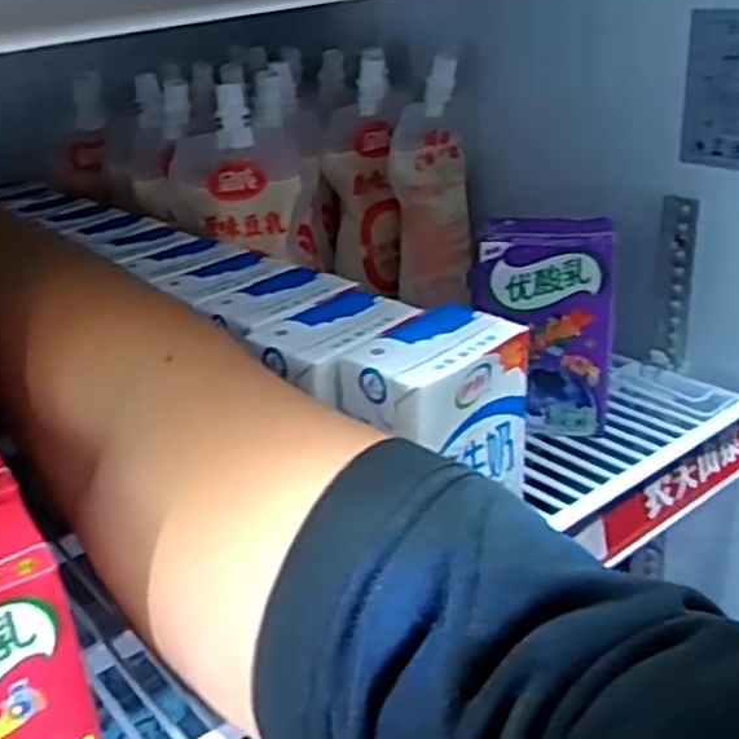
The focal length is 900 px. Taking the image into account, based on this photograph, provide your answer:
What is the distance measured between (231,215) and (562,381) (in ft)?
0.696

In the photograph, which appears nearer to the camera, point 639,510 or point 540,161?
point 639,510

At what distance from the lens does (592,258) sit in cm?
43.8

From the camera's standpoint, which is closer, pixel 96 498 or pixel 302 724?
pixel 302 724

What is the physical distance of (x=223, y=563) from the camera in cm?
26.6

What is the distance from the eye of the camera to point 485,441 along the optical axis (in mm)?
361

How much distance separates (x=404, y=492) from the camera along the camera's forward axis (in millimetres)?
262

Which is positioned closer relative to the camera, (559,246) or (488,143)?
(559,246)

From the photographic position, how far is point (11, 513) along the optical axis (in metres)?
0.262

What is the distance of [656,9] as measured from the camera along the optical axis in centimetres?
48.3

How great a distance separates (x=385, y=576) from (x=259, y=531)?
41mm

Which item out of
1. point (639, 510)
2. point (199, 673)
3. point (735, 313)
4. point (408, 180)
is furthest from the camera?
point (408, 180)

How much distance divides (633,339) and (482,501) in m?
0.320

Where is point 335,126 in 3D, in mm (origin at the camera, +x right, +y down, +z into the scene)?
(-22, -155, 572)

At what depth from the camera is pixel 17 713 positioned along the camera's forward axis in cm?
25.0

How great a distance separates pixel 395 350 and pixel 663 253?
25.1 centimetres

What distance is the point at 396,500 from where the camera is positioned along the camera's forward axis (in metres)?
0.258

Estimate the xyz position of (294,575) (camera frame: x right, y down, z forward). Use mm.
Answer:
(-21, 56, 248)

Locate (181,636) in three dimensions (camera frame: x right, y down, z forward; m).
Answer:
(-0.057, 0.080, 0.271)

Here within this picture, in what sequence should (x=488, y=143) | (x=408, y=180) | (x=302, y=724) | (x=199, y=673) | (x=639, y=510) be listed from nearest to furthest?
(x=302, y=724) → (x=199, y=673) → (x=639, y=510) → (x=408, y=180) → (x=488, y=143)

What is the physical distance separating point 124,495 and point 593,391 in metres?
0.266

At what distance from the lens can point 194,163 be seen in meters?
0.532

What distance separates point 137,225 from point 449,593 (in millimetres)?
349
